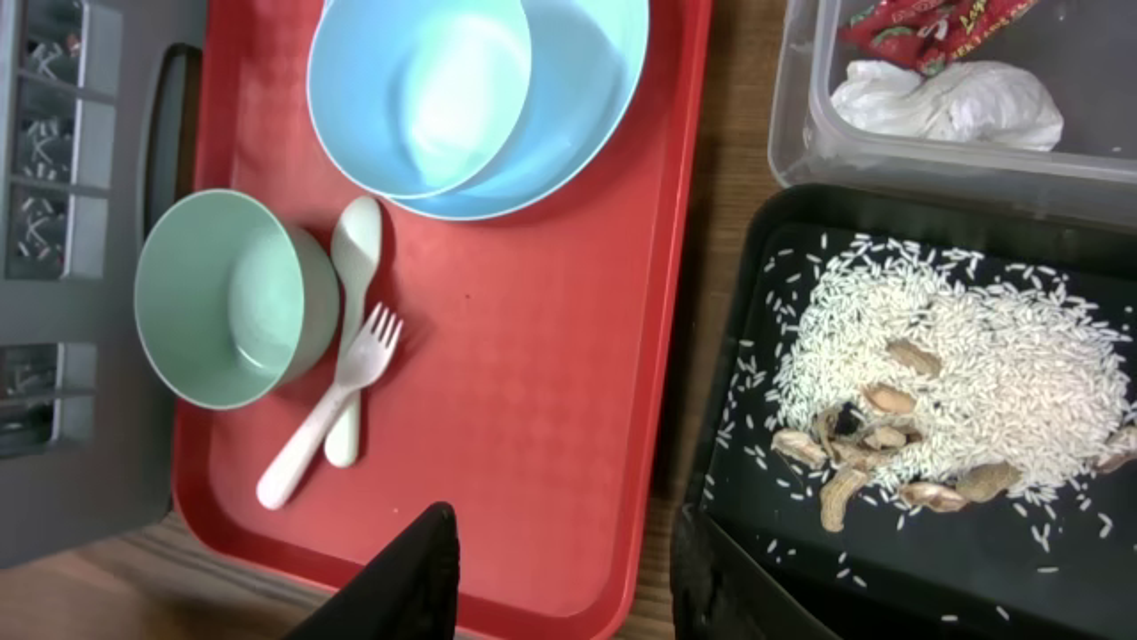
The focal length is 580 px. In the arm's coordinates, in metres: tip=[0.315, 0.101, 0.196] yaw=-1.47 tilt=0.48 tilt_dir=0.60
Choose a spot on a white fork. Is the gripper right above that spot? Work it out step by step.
White fork: at (365, 361)
Going straight down, the gripper lands at: (660, 388)
Gap right in the picture ≈ -0.166 m
Gap up in the picture ≈ 0.008 m
Picture right, in the arm's axes = (cos(yaw), sin(yaw)) = (cos(-1.47), sin(-1.47)) = (0.101, -0.995)
Picture up, in the arm's axes = (-sin(yaw), cos(yaw)) = (0.995, 0.101)
Move = gap right × picture right + gap up × picture up = -0.166 × (0.101, -0.995) + 0.008 × (0.995, 0.101) = (-0.009, 0.166) m
New position = tip + move = (0.315, 0.101) + (-0.009, 0.166) = (0.306, 0.267) m
Length of the move = √((-0.009)² + 0.166²) = 0.166 m
Lined up (within 0.02 m)? 0.166 ≥ 0.02, so no
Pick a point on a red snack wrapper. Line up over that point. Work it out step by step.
Red snack wrapper: at (921, 34)
Going straight down, the gripper lands at: (660, 388)
Gap right in the picture ≈ 0.106 m
Gap up in the picture ≈ 0.149 m
Picture right, in the arm's axes = (cos(yaw), sin(yaw)) = (cos(-1.47), sin(-1.47)) = (0.101, -0.995)
Picture up, in the arm's axes = (-sin(yaw), cos(yaw)) = (0.995, 0.101)
Move = gap right × picture right + gap up × picture up = 0.106 × (0.101, -0.995) + 0.149 × (0.995, 0.101) = (0.159, -0.090) m
New position = tip + move = (0.315, 0.101) + (0.159, -0.090) = (0.474, 0.011) m
Length of the move = √(0.159² + (-0.090)²) = 0.183 m
Lined up before moving (within 0.02 m)? 0.183 ≥ 0.02, so no
